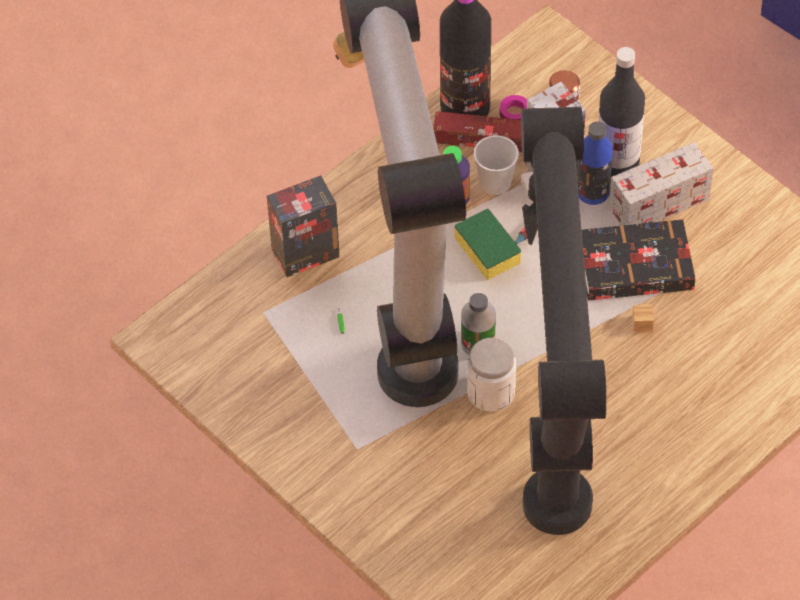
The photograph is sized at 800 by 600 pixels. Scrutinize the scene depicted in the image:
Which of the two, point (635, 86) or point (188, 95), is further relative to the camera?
point (188, 95)

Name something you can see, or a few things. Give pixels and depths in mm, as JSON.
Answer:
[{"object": "box", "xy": [474, 129], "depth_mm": 4860}, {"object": "sponge", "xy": [487, 244], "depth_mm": 4721}]

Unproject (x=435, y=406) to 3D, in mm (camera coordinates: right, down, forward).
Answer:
(58, 174, 4588)

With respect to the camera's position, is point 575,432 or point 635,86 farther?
point 635,86

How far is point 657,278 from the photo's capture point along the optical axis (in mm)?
4683

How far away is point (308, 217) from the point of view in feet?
15.183

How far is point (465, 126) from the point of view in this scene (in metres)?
4.864

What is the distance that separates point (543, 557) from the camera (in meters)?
4.428

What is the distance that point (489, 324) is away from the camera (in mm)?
4571

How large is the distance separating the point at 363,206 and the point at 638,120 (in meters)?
0.495

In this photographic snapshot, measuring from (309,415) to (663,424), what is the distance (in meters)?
0.576

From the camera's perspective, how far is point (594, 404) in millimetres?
3968

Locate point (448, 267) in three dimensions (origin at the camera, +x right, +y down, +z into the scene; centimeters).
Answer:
(8.2, -5.5, 474.3)

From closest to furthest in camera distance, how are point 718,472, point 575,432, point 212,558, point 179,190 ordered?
point 575,432
point 718,472
point 212,558
point 179,190

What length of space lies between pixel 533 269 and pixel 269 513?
3.124 feet

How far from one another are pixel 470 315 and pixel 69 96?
1722mm

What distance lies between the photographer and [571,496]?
4405 millimetres

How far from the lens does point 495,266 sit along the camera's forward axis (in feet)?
15.437
